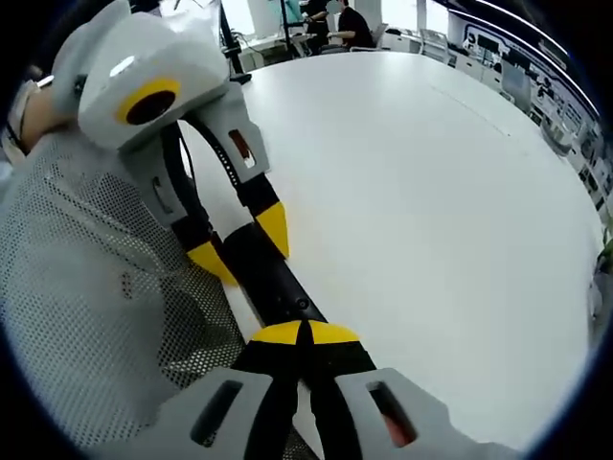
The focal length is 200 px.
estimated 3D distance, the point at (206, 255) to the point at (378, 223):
0.146 metres
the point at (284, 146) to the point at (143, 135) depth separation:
0.175 metres
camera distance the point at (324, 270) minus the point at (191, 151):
-0.121 metres
